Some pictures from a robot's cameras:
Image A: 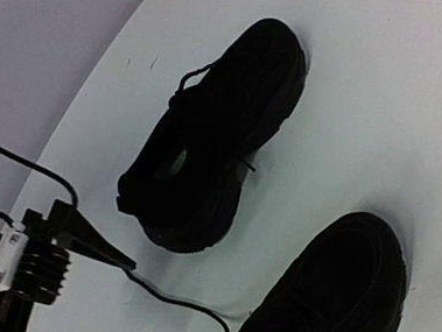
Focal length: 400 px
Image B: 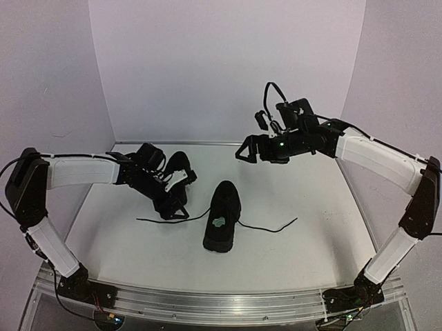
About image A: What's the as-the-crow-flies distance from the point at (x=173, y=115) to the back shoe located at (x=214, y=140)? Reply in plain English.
Roughly 45 mm.
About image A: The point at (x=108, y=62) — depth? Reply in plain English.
I'd say 680 mm.
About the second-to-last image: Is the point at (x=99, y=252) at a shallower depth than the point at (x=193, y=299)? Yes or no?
Yes
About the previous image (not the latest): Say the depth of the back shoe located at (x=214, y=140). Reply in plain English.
372 mm.
